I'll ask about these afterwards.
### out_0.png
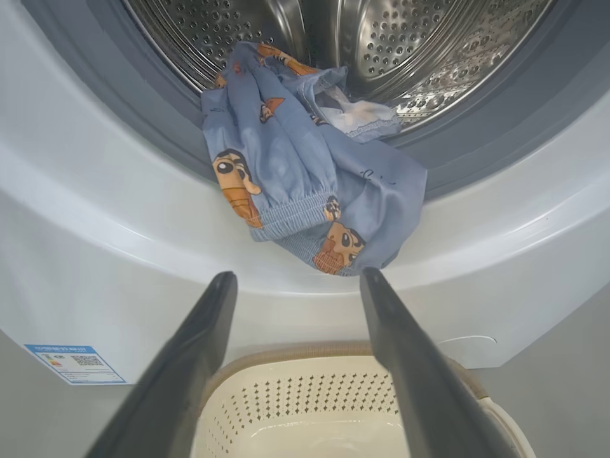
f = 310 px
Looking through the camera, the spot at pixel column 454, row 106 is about 24.3 cm away.
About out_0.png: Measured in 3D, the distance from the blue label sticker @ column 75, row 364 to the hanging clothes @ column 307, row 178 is 32.5 cm.
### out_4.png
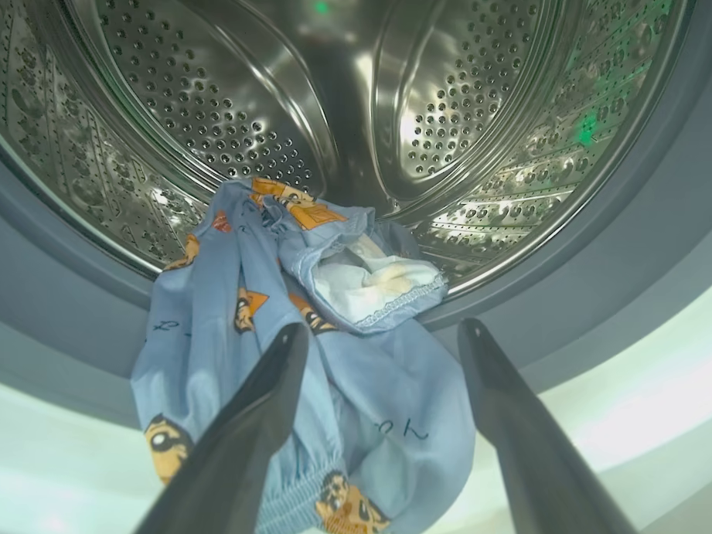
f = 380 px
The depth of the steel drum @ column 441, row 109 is 43.4 cm.
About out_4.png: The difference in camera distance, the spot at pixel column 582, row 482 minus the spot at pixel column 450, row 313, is -15.8 cm.
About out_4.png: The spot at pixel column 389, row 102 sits 41.4 cm from the camera.
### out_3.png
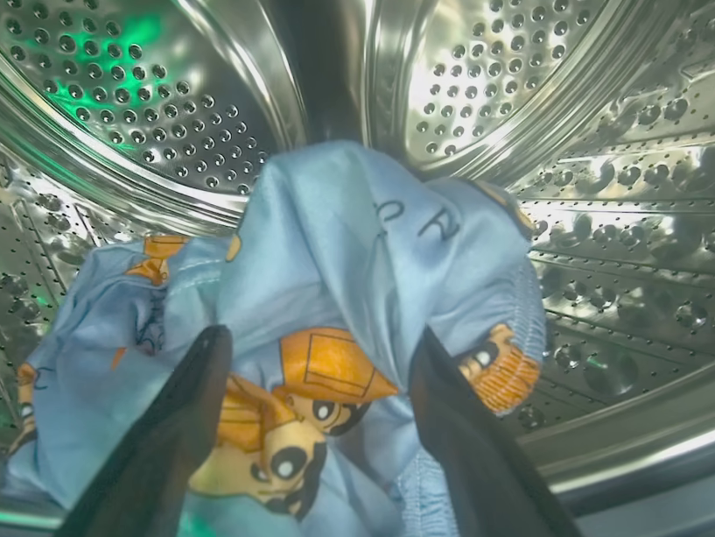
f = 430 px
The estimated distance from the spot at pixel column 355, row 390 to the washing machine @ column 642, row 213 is 24.4 cm.
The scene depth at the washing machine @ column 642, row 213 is 27.0 cm.
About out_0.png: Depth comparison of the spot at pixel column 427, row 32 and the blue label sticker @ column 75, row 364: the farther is the spot at pixel column 427, row 32.
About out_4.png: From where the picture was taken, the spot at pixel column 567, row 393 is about 18.1 cm away.
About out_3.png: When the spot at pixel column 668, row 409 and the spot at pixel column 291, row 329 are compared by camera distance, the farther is the spot at pixel column 668, row 409.
